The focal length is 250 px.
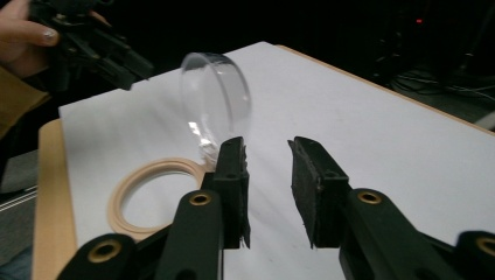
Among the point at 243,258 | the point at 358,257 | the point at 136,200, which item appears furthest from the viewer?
the point at 136,200

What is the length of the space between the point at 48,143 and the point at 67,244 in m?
0.217

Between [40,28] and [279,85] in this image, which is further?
[279,85]

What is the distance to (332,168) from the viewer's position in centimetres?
7.7

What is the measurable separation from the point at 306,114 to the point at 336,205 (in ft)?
1.165

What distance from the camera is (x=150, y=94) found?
0.497 metres

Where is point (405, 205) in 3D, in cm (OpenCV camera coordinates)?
(17.2, 7.2, 27.4)

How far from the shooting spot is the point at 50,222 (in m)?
0.291

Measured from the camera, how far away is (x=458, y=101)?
1.369 meters

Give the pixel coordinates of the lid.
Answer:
(215, 105)

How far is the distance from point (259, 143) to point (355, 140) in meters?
0.136

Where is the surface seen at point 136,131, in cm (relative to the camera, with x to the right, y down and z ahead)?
(-18.1, -1.4, 41.2)

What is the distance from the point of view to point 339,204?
0.241 feet

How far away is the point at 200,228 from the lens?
5.9 cm

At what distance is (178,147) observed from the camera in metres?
0.376

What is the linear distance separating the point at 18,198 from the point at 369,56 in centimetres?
185.3

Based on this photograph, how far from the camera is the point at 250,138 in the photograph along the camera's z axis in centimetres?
37.9

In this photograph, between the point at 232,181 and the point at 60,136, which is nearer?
the point at 232,181
